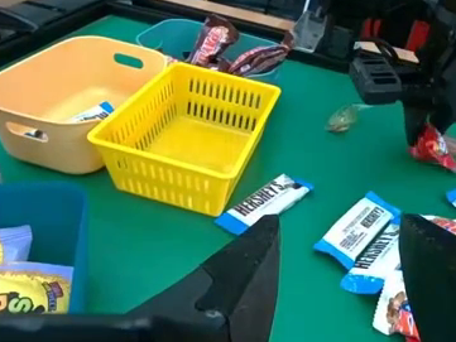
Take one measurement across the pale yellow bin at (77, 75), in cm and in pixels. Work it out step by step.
Physical size ≈ 16.3 cm
Edges: (3, 143), (165, 62)
Size in pixels = √((165 − 3)² + (143 − 62)²) = 181 px
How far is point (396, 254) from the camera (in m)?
0.309
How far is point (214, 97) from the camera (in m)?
0.414
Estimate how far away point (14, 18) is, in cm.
48.8
